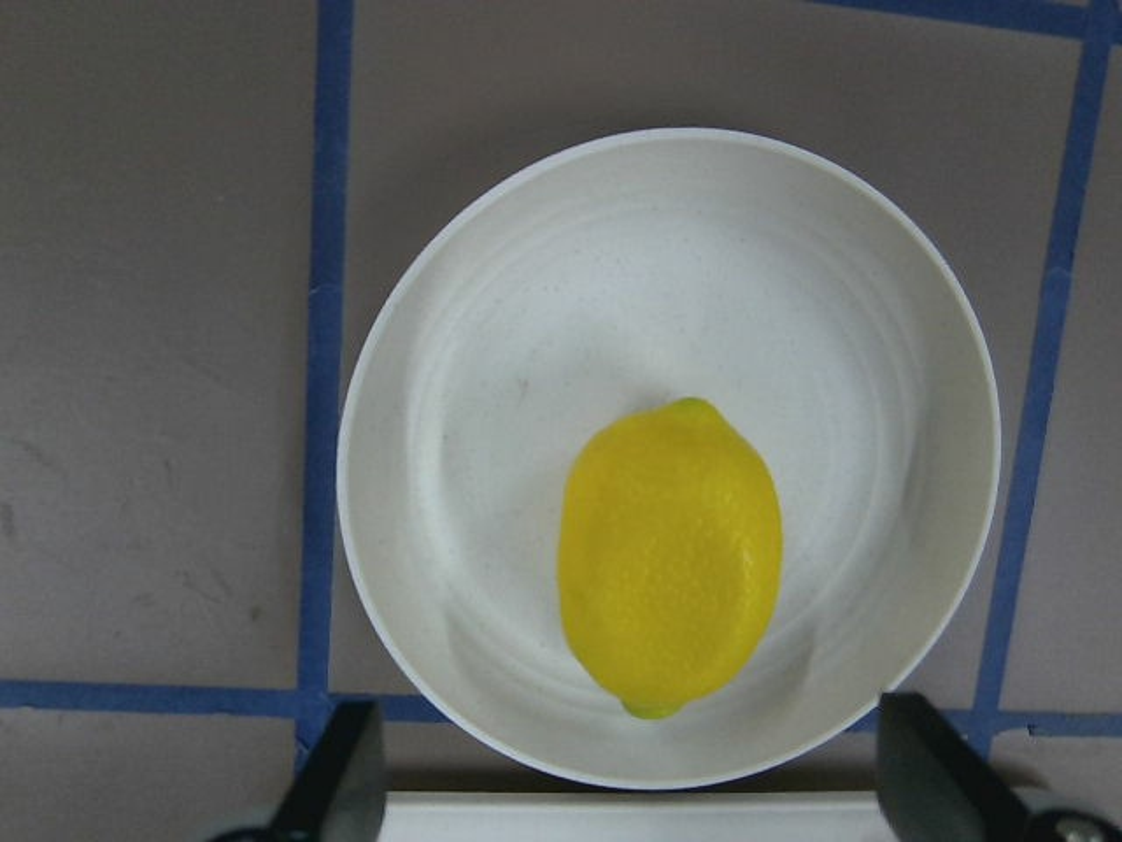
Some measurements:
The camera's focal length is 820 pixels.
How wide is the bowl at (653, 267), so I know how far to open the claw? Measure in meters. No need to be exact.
0.20m
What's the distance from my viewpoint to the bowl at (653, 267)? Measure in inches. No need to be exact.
10in
